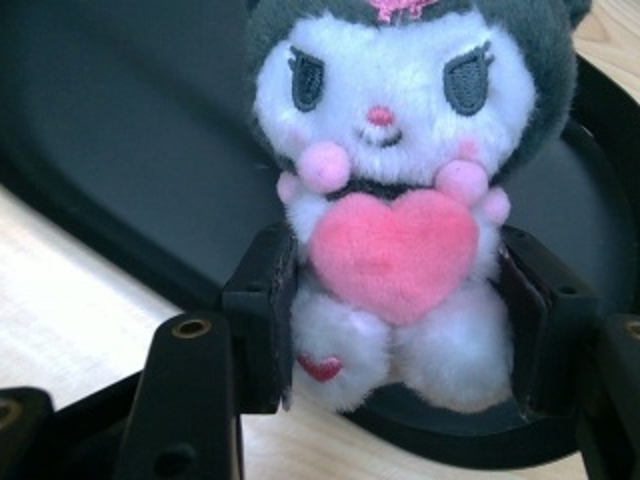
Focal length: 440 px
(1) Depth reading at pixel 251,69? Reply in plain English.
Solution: About 7.8 cm.
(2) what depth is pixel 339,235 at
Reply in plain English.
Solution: Maybe 6.7 cm.
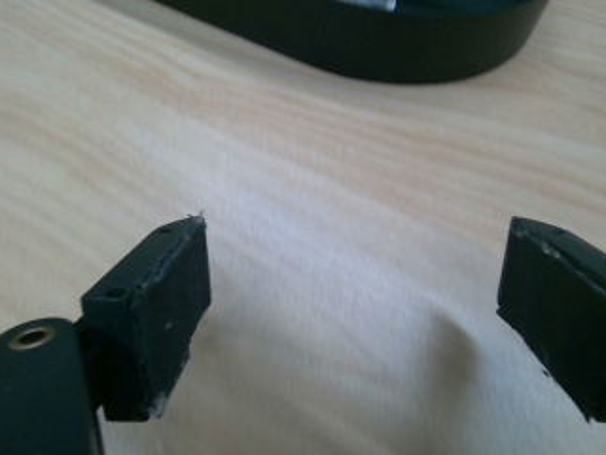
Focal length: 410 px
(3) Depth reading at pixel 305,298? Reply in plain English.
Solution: About 11.2 cm.
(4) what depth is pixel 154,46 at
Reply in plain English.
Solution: Maybe 16.6 cm.
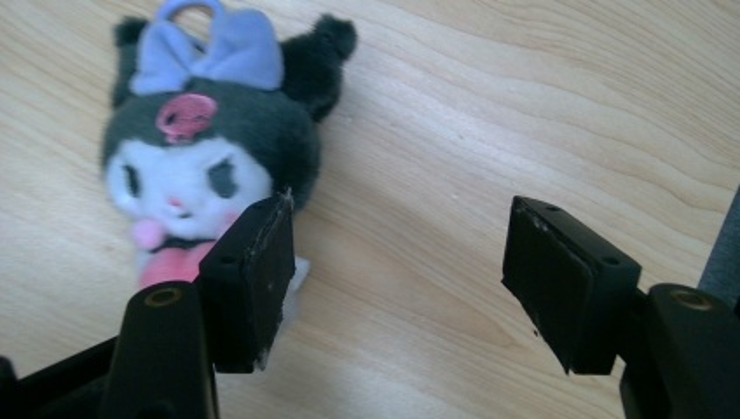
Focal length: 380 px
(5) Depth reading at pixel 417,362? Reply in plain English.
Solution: About 17.5 cm.
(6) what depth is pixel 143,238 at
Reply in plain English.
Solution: Maybe 11.6 cm.
